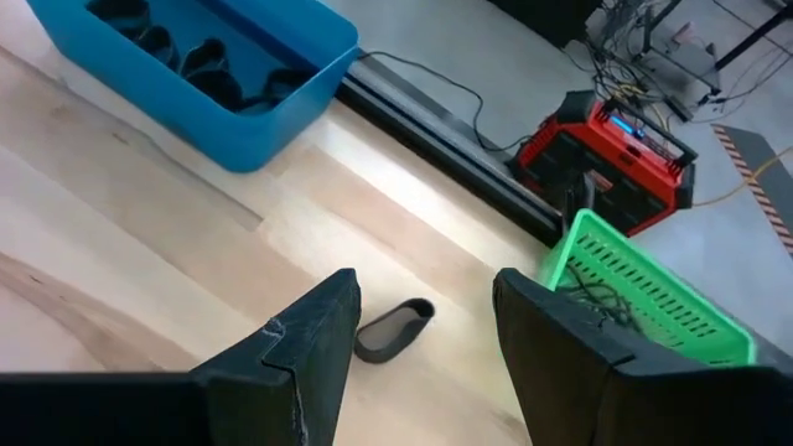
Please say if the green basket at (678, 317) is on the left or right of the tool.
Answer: Right, judging by the image.
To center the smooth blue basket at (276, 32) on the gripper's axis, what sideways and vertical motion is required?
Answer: Go 10.5 centimetres left and 8.2 centimetres up.
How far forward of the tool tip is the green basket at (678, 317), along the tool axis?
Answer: The green basket at (678, 317) is 15.7 centimetres ahead.
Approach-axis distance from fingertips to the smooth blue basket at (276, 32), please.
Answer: That'd be 25.7 centimetres.
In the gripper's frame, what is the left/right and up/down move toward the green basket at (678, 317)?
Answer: Shift 20.0 centimetres right and 11.7 centimetres down.
